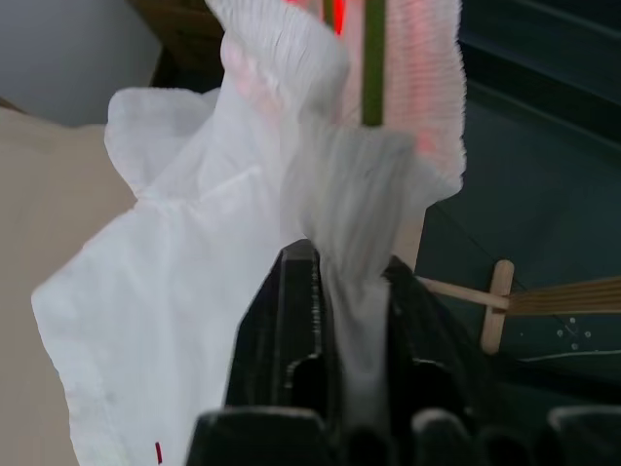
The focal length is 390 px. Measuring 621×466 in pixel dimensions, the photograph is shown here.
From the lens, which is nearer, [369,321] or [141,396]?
[369,321]

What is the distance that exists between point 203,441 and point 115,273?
0.299m

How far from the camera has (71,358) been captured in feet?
0.971

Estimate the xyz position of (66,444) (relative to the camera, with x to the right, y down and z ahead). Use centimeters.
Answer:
(-18.1, 15.7, 28.1)

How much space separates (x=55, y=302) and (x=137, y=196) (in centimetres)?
11.0

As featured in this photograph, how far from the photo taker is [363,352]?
0.209ft

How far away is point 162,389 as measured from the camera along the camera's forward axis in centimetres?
28.1

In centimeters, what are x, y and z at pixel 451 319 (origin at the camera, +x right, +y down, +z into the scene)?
(2.4, 1.4, 6.5)

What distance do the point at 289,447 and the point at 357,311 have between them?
0.082ft

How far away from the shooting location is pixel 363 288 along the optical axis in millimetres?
68

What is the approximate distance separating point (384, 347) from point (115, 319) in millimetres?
292

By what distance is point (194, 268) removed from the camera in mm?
295

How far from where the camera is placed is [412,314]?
0.209 feet

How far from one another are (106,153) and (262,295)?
1.140 feet

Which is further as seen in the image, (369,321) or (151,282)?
(151,282)

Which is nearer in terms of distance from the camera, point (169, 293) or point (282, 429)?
point (282, 429)

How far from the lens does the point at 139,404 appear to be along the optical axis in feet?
0.919

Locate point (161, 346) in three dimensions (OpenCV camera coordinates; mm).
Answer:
(-113, 86, 289)

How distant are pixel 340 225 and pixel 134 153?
31.9 cm

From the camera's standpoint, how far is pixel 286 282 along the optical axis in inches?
2.65

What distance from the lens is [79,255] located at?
314 mm
